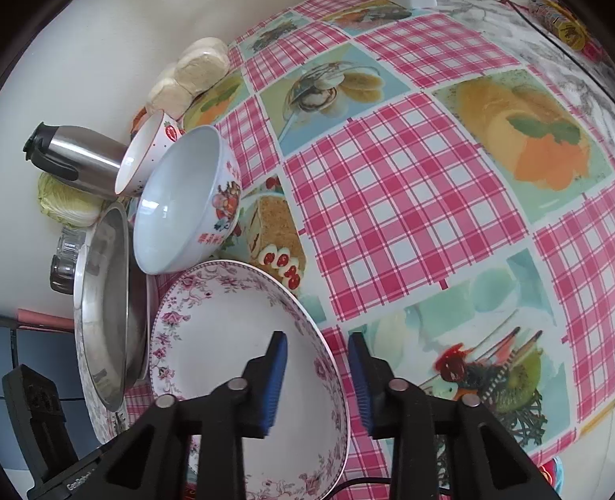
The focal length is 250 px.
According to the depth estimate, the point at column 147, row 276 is 188 millimeters from the camera.
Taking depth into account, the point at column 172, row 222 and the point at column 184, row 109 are 246 millimeters apart.
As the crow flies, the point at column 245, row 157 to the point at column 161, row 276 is 151 millimeters.
